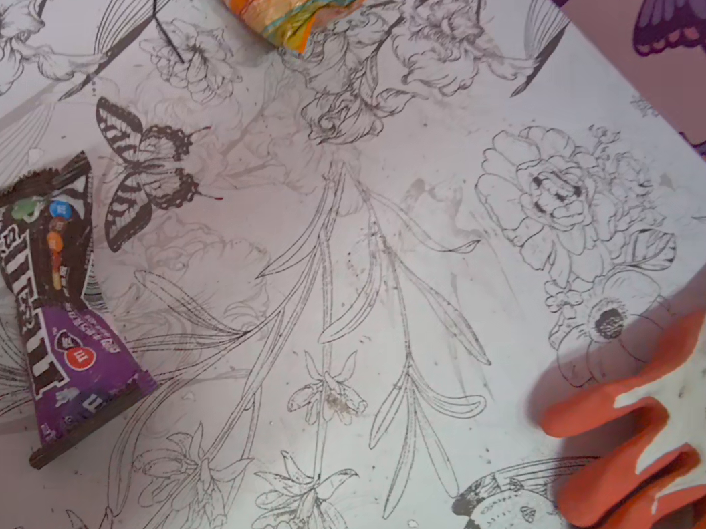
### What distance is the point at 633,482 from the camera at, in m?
It's 0.244 metres away.

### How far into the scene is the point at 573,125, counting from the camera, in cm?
Roughly 38.0 centimetres.

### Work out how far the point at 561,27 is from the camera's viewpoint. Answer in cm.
Roughly 42.5 centimetres from the viewpoint.

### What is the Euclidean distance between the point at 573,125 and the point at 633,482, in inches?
They're about 9.1 inches apart.

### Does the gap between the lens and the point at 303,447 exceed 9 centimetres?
yes

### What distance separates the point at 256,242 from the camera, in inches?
Close to 9.5 inches.

